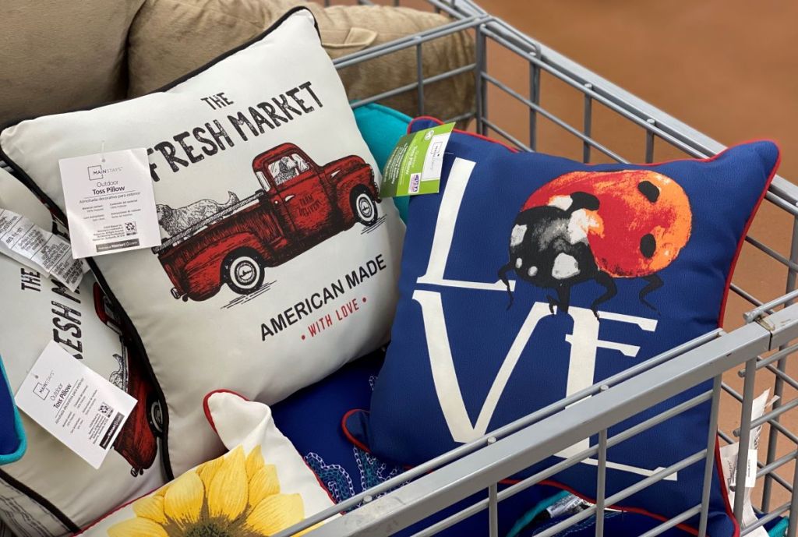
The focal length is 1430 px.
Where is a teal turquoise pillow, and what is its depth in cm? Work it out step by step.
Position in the image: (383, 137)
Opposite edges: (373, 104), (406, 221)
Size in the image = sqrt((406 - 373)**2 + (221 - 104)**2) = 122 px
True size ~ 14.5 cm
Distance from the camera = focal length * true size / size in the image = 1430 * 14.5 / 122 = 170.0 cm
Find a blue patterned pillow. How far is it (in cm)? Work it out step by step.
Position in the image: (354, 460)
Opposite edges: (287, 400), (506, 529)
Size in the image = sqrt((506 - 287)**2 + (529 - 400)**2) = 254 px
True size ~ 26.9 cm
Distance from the camera = focal length * true size / size in the image = 1430 * 26.9 / 254 = 151.4 cm
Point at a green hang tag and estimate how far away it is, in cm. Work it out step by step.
Position in the image: (416, 163)
Opposite edges: (388, 197), (450, 123)
Size in the image = sqrt((450 - 388)**2 + (197 - 123)**2) = 97 px
True size ~ 10.4 cm
Distance from the camera = focal length * true size / size in the image = 1430 * 10.4 / 97 = 153.3 cm
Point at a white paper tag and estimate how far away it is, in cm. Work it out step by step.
Position in the image: (73, 404)
Opposite edges: (33, 365), (113, 440)
Size in the image = sqrt((113 - 33)**2 + (440 - 365)**2) = 110 px
True size ~ 10.7 cm
Distance from the camera = focal length * true size / size in the image = 1430 * 10.7 / 110 = 139.1 cm
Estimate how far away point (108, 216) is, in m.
1.429
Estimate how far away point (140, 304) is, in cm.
144.3
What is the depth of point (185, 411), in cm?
146.5
